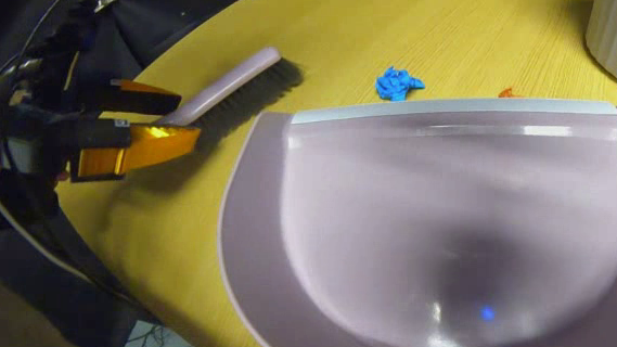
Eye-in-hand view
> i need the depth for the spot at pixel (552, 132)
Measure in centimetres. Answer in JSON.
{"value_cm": 13.7}
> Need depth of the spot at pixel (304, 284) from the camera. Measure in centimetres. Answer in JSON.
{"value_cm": 16.4}
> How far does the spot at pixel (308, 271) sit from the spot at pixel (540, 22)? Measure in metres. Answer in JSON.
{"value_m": 0.440}
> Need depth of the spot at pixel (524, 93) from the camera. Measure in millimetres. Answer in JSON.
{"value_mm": 275}
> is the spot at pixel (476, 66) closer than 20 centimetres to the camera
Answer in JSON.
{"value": false}
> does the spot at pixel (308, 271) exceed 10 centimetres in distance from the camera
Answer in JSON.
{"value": true}
